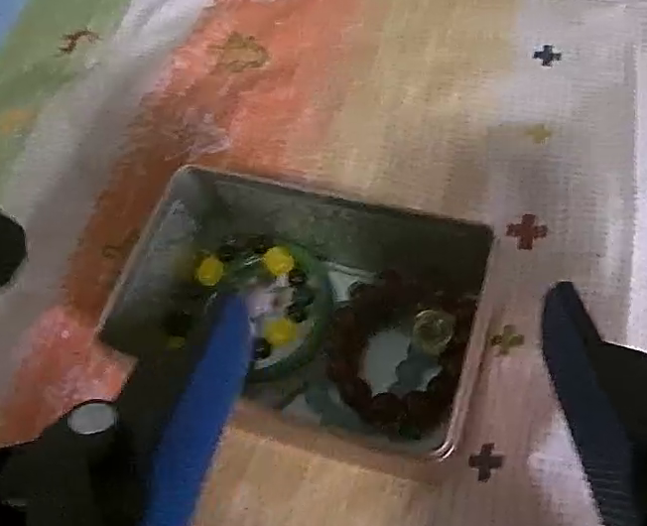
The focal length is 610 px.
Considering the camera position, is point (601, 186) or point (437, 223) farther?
point (601, 186)

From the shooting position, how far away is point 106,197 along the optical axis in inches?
13.09

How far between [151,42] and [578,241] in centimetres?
30.1

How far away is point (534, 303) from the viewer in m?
0.269

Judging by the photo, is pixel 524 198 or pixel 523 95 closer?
pixel 524 198

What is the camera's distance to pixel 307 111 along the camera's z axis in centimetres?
34.3

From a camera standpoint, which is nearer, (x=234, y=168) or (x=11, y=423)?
(x=11, y=423)

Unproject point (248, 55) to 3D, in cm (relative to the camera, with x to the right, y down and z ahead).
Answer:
(-4.9, -12.9, 36.8)

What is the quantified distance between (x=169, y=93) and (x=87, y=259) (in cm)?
11.7

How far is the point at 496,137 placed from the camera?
0.313 meters

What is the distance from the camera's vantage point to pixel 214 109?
35.2 cm

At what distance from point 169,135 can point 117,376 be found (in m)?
0.143

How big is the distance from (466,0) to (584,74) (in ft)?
0.309

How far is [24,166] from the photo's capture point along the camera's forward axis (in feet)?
1.173

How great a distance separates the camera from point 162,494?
0.261 feet

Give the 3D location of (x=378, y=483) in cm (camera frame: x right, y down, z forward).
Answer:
(2.1, 9.5, 24.8)

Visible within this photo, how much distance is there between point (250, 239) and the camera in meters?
0.300
